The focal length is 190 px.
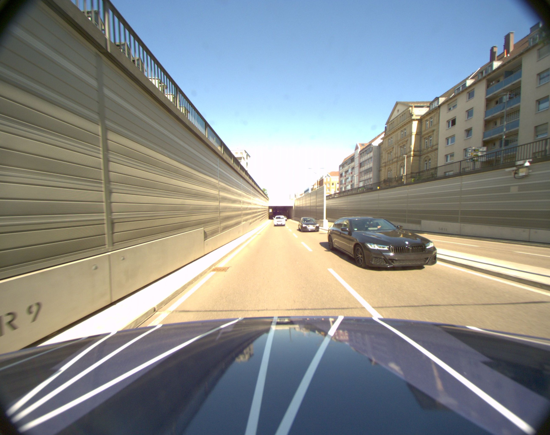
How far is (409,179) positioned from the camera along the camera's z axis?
130ft

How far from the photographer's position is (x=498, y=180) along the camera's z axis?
12.3m

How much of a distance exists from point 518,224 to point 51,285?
1910cm

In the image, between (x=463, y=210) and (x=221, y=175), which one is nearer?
(x=221, y=175)

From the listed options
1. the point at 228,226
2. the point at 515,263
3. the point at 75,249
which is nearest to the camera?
the point at 75,249

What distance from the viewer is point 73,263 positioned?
2.60m

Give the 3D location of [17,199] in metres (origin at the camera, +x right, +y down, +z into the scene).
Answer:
(-2.76, -0.21, 2.06)

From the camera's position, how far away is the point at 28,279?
213 cm

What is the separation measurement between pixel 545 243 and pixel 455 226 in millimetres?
5121

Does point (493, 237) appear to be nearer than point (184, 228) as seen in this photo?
No

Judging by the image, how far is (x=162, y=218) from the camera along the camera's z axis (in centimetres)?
466

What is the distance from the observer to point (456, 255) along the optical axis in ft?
25.1

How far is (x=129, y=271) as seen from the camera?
3.53 meters

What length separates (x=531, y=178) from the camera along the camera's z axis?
10682mm

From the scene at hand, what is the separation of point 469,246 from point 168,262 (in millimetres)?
14116

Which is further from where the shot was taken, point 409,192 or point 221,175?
point 409,192

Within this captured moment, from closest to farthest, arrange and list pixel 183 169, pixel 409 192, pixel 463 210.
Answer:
pixel 183 169
pixel 463 210
pixel 409 192

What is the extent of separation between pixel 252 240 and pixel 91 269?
11059 millimetres

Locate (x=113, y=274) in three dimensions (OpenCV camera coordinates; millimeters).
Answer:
(-2685, 904, 3182)

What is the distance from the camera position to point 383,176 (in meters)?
49.8

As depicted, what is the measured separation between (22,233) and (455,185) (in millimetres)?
21592

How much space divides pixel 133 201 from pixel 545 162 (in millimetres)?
18058

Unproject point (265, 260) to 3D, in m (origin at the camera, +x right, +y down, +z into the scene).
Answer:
(-0.41, 1.56, 7.51)
